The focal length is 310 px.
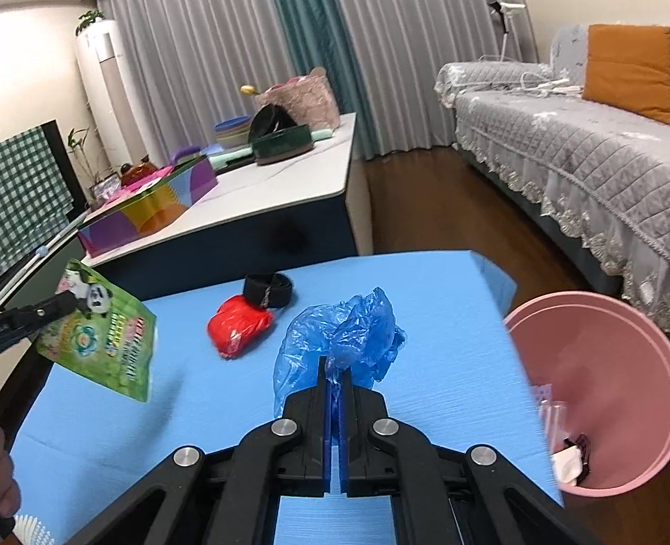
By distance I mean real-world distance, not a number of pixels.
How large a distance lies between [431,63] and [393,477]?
7.404 feet

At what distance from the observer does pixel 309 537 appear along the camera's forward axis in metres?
0.149

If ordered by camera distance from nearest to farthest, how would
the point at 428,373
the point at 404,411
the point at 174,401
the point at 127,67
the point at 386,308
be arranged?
the point at 386,308 < the point at 404,411 < the point at 428,373 < the point at 174,401 < the point at 127,67

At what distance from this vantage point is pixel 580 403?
0.327 m

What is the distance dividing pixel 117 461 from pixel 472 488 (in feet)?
1.087

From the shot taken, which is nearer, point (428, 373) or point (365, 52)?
point (428, 373)

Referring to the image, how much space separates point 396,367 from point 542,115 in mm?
812

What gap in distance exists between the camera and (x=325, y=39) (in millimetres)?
1644

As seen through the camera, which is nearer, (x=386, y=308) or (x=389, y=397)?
(x=386, y=308)

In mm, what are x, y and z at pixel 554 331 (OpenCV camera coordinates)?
(275, 69, 318)

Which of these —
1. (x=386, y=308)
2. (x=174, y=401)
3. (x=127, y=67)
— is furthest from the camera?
(x=127, y=67)

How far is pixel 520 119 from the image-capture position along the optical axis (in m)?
0.736

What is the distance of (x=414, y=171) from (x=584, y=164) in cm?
121.3

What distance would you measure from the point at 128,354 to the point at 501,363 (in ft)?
1.070

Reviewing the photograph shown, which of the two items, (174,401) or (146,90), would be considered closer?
(174,401)

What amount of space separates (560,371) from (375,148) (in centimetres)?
195.2

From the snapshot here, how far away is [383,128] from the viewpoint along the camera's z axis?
6.504 feet

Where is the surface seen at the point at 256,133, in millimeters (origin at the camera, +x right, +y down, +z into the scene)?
(-204, -366, 748)

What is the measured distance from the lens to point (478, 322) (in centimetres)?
27.0

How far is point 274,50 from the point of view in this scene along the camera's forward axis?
1.696m

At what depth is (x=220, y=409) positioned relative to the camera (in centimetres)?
25.8

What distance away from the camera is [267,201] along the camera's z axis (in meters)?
0.402

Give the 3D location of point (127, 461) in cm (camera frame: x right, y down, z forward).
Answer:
(-20.7, 18.4, 21.7)
